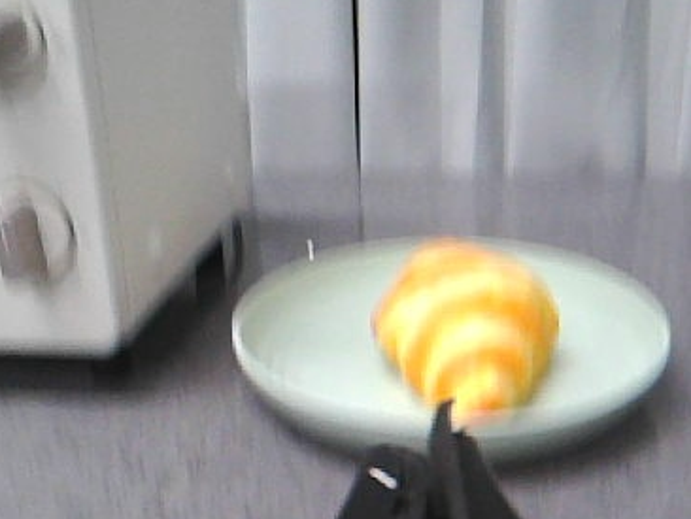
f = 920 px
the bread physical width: 7.9 cm
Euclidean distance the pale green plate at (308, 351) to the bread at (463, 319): 8.9 cm
